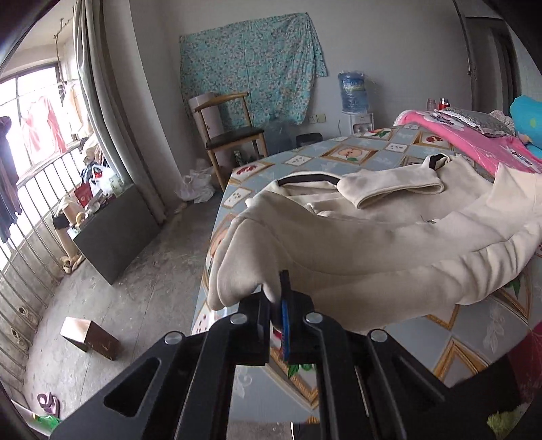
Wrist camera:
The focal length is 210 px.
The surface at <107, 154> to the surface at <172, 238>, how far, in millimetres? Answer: Close to 769 millimetres.
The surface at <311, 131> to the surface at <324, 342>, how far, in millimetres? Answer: Close to 2082 millimetres.
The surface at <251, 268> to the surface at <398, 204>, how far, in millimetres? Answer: Close to 254 millimetres.
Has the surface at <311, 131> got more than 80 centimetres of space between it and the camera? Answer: Yes.
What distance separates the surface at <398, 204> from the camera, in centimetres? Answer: It's roughly 25.8 centimetres from the lens.
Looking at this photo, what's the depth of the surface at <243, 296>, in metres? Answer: Depth: 0.098 metres.
